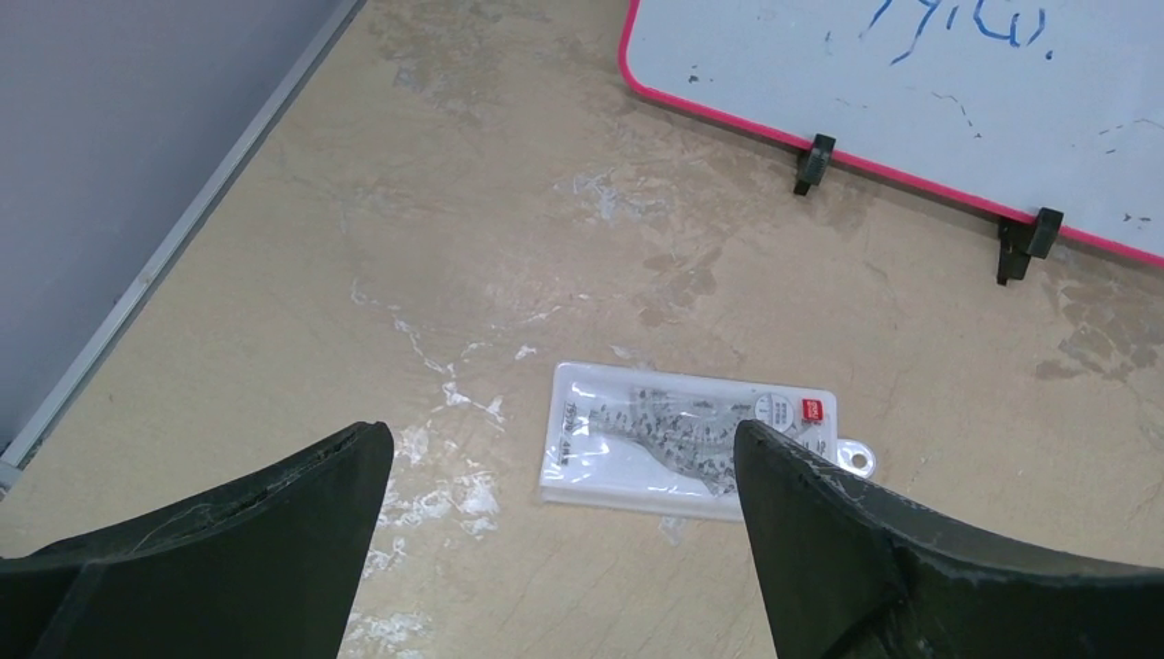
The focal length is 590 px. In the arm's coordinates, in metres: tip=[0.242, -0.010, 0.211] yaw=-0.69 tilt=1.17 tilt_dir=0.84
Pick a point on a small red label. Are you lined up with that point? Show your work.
Small red label: at (810, 405)
Going straight down, the gripper lands at: (544, 495)
Gap right in the picture ≈ 0.160 m
Gap up in the picture ≈ 0.053 m
Picture right, in the arm's axes = (cos(yaw), sin(yaw)) = (cos(-0.69), sin(-0.69)) = (0.771, -0.637)
Picture up, in the arm's axes = (-sin(yaw), cos(yaw)) = (0.637, 0.771)
Move = gap right * picture right + gap up * picture up = 0.160 * (0.771, -0.637) + 0.053 * (0.637, 0.771) = (0.157, -0.061) m
Goal = tip + move = (0.242, -0.010) + (0.157, -0.061) = (0.399, -0.071) m
Length of the move = sqrt(0.157^2 + (-0.061)^2) = 0.168 m
Lined up (within 0.02 m)? 0.168 >= 0.02, so no
